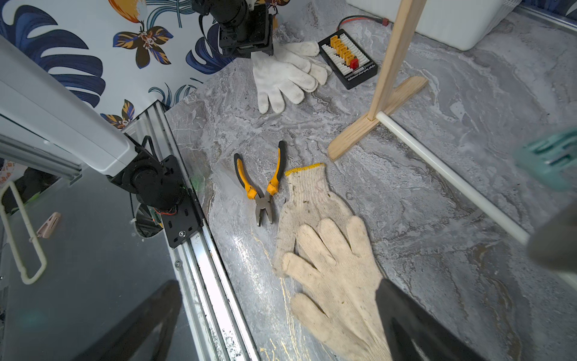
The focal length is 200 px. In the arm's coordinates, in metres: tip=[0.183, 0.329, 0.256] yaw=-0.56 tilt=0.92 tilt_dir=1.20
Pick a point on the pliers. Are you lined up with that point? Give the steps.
Pliers: pixel (263, 200)
Where the gripper would land if lowered vertically: (317, 281)
Offset right in the picture ≈ -0.091 m
Offset up in the picture ≈ 0.124 m
Picture right, in the arm's axes = (cos(yaw), sin(yaw)) = (cos(-0.56), sin(-0.56)) = (0.847, -0.531)
Picture up, in the arm's axes = (-sin(yaw), cos(yaw)) = (0.531, 0.847)
Move = offset right × picture right + offset up × picture up = -0.091 × (0.847, -0.531) + 0.124 × (0.531, 0.847) = (-0.011, 0.153) m
New position = tip + move = (0.183, 0.329) + (-0.011, 0.153) = (0.172, 0.482) m
Length of the move = √((-0.011)² + 0.153²) = 0.153 m
Lined up (within 0.02 m)? 0.153 ≥ 0.02, so no
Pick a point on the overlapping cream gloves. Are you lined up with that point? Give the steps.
Overlapping cream gloves: pixel (328, 250)
Where the gripper would land if lowered vertically: (317, 281)
Offset right in the picture ≈ 0.020 m
Offset up in the picture ≈ 0.042 m
Picture right, in the arm's axes = (cos(yaw), sin(yaw)) = (cos(-0.56), sin(-0.56)) = (0.847, -0.531)
Picture up, in the arm's axes = (-sin(yaw), cos(yaw)) = (0.531, 0.847)
Move = offset right × picture right + offset up × picture up = 0.020 × (0.847, -0.531) + 0.042 × (0.531, 0.847) = (0.039, 0.025) m
New position = tip + move = (0.183, 0.329) + (0.039, 0.025) = (0.222, 0.354) m
Length of the move = √(0.039² + 0.025²) = 0.046 m
Lined up (within 0.02 m)? 0.046 ≥ 0.02, so no
